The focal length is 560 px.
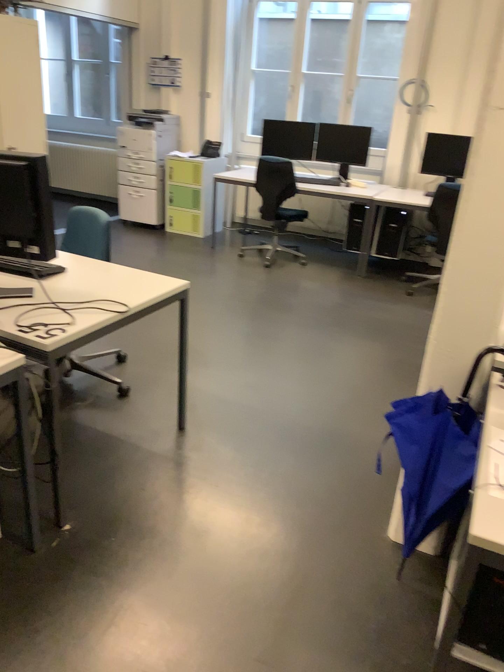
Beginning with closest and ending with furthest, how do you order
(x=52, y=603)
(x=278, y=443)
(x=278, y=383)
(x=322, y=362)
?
(x=52, y=603)
(x=278, y=443)
(x=278, y=383)
(x=322, y=362)

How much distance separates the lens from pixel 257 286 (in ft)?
15.4

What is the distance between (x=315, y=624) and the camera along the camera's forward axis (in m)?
1.70

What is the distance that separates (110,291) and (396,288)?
10.5 feet

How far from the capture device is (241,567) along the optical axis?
1.89 metres

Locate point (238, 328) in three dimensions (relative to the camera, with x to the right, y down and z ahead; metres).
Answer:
(-0.08, 0.00, 3.83)

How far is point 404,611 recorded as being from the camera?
1.78 metres

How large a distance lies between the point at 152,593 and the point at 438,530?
96 cm

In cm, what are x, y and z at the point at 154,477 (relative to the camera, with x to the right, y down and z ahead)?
(-40, 61, 230)

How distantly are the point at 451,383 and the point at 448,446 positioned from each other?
239 millimetres

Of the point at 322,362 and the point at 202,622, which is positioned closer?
the point at 202,622

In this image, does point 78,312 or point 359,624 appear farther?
point 78,312

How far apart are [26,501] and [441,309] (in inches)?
57.7

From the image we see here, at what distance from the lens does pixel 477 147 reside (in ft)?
4.98

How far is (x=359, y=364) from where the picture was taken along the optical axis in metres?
3.39

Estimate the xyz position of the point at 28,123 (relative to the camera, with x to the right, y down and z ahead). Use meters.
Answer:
(-1.76, -1.63, 4.43)

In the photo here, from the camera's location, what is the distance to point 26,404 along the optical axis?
1.71m

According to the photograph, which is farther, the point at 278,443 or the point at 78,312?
the point at 278,443

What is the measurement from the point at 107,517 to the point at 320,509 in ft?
2.66

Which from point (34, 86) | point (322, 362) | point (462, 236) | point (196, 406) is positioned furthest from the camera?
point (34, 86)

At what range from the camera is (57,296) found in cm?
210

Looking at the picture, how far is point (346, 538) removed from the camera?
206 centimetres

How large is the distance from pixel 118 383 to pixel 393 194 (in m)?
3.10
